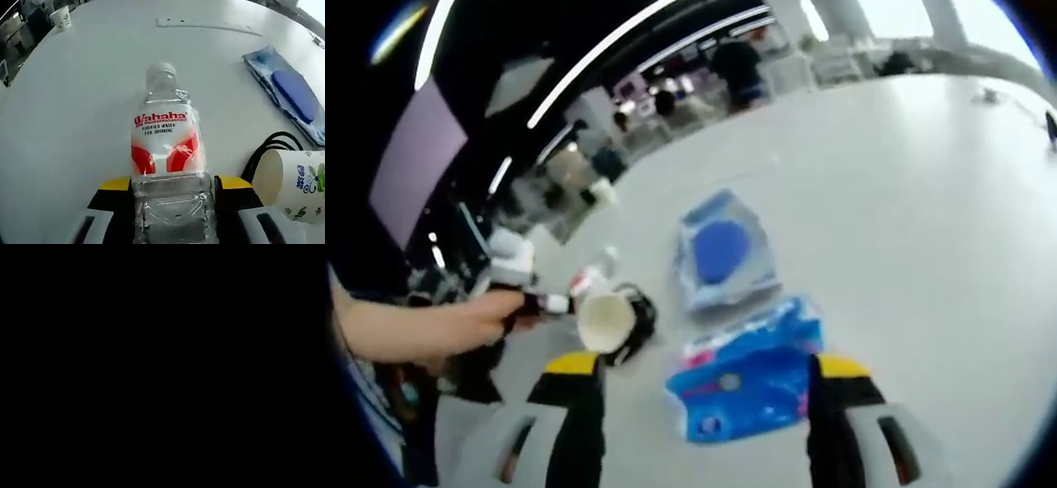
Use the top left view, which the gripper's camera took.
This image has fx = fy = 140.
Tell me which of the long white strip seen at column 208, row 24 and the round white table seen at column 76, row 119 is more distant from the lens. the long white strip
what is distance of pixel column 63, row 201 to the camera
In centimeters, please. 11.3 centimeters
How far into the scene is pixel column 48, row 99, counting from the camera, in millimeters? 182 millimeters
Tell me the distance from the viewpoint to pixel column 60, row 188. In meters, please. 0.120 meters
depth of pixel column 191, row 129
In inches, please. 3.8 inches
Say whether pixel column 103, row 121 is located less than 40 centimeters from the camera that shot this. yep
